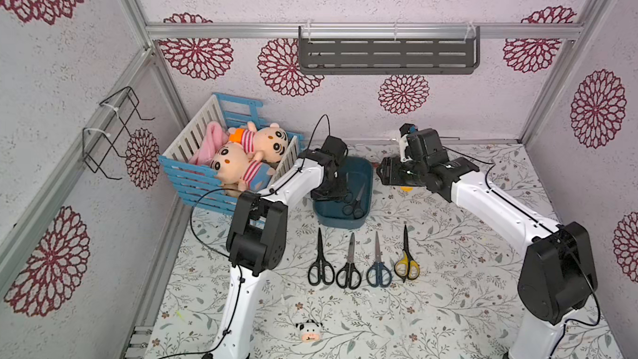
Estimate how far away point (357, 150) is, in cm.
122.5
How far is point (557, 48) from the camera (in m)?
1.039
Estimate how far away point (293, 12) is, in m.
0.937
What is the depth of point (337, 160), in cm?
88.5
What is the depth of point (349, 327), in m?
0.845
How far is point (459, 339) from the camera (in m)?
0.828
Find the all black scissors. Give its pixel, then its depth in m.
(321, 270), 0.930 m
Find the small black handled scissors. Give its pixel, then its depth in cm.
(358, 212), 104.8 cm
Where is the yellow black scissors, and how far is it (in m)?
(406, 267), 0.935 m
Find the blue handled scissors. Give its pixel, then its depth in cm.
(379, 273), 92.8 cm
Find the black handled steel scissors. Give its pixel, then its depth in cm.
(349, 275), 92.3 cm
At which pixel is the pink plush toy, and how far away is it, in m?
(217, 138), 1.059 m
